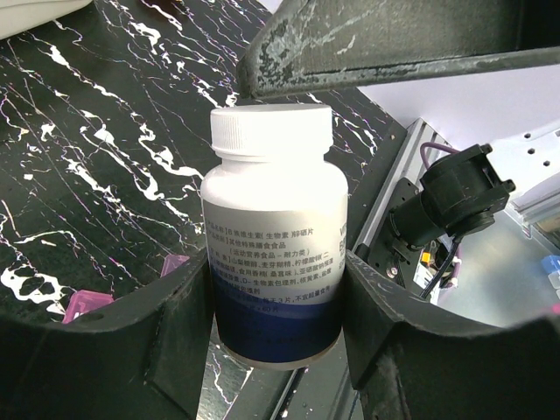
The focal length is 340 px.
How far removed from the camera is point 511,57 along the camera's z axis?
0.081 metres

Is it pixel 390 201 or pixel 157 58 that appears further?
pixel 390 201

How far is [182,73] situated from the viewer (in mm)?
435

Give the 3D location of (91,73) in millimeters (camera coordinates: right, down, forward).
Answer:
(-208, -153, 370)

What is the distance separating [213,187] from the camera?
102 mm

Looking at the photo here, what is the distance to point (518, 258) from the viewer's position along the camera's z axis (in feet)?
1.982

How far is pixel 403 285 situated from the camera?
414mm

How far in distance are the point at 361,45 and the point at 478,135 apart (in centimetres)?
69.9

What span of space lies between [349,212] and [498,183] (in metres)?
0.176

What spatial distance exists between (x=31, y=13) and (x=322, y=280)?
0.413 metres

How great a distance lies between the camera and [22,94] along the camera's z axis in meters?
0.322

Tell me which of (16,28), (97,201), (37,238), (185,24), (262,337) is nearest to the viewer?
(262,337)

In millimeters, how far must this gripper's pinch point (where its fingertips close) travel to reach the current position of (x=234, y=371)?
189

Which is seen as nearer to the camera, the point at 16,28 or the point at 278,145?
the point at 278,145

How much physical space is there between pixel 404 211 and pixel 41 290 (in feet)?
1.305

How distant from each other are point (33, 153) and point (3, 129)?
3.2 cm

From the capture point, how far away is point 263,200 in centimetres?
9.5

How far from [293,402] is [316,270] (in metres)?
0.248

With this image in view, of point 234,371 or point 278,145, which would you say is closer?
point 278,145

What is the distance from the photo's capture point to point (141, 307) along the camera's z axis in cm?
8.2

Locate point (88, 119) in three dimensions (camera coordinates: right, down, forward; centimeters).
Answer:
(-19.5, -9.5, 34.2)

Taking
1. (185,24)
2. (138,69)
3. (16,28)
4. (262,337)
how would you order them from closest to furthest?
(262,337), (16,28), (138,69), (185,24)

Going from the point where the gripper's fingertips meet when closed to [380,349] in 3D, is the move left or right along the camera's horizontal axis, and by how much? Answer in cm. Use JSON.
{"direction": "right", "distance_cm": 2.7}

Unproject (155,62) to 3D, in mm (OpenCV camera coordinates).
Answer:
(-157, -188, 422)

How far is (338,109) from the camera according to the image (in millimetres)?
563

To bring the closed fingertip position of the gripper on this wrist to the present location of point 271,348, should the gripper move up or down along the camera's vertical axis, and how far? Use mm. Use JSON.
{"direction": "down", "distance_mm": 25}

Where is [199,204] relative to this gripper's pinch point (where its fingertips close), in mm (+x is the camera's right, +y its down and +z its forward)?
(-83, -29, 206)
